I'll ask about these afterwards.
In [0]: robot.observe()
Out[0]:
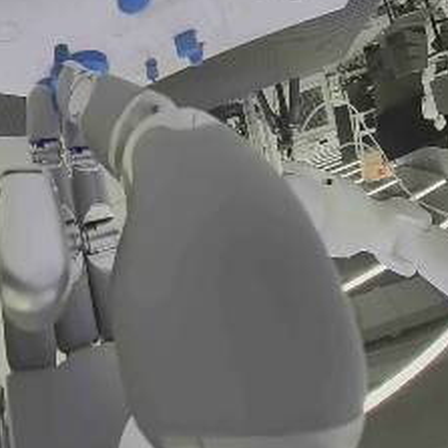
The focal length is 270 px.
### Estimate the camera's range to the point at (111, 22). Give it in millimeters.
178

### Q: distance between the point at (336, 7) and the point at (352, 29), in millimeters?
160

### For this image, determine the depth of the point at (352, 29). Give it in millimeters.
402

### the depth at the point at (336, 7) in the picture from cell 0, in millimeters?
279

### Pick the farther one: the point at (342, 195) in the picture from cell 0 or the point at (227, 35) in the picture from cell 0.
point at (342, 195) in the picture from cell 0

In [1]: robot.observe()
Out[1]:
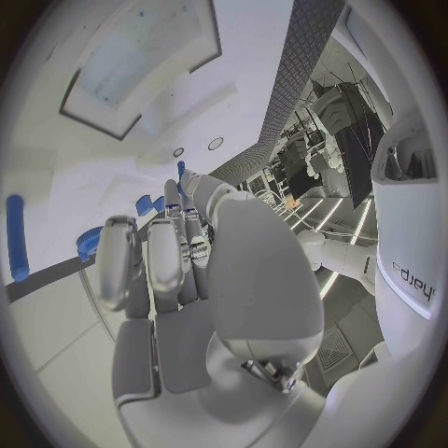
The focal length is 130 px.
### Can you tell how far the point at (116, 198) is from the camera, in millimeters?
120

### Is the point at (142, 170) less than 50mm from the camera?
Nope.

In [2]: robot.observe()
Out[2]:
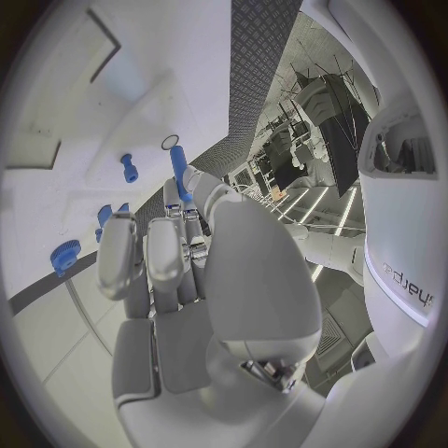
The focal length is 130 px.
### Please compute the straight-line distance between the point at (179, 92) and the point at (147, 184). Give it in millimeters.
131

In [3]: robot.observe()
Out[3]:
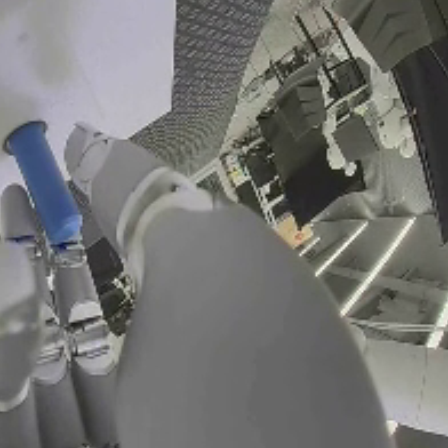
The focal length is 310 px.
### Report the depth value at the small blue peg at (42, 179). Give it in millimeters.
109

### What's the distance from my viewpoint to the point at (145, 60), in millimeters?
135

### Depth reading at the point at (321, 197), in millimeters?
2909

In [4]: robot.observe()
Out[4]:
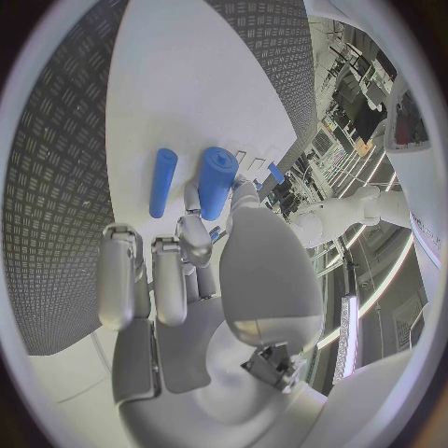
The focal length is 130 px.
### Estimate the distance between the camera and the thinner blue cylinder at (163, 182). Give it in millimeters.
78

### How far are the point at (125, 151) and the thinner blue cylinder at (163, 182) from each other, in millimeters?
30

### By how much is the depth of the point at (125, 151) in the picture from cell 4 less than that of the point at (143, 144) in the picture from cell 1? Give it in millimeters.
25

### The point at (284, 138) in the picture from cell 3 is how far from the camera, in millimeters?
2747

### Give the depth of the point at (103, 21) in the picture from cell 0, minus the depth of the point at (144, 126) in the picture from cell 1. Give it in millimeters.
100

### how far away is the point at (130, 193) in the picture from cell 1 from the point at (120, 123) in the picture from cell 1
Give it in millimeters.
106

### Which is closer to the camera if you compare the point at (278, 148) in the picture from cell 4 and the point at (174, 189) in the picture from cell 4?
point at (174, 189) in the picture from cell 4

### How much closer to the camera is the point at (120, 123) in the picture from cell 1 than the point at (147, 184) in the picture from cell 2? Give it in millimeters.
128

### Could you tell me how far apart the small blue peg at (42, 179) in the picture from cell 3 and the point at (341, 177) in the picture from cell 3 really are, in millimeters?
3118

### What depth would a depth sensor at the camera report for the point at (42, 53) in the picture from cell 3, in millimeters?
85

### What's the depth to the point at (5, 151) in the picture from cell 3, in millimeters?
115

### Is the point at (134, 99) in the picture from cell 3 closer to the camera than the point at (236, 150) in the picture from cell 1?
Yep.

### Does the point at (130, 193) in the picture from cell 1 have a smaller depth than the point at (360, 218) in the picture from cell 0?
Yep.

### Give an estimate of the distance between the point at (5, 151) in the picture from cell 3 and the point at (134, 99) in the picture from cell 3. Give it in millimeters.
72

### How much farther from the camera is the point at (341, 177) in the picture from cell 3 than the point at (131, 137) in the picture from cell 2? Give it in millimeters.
2872

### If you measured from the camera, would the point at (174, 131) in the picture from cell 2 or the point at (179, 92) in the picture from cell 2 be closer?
point at (179, 92) in the picture from cell 2

